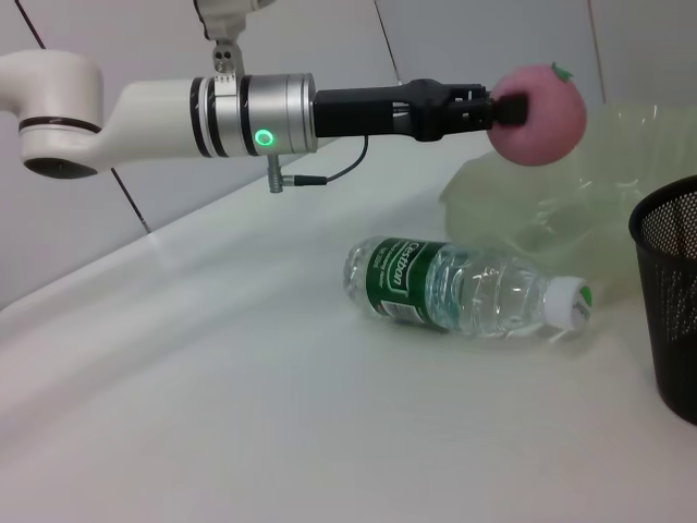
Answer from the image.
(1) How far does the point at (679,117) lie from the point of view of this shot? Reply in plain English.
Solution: 0.514 m, roughly.
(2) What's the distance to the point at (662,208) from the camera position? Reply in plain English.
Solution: Roughly 0.340 m.
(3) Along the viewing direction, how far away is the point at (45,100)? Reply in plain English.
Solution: About 0.475 m.
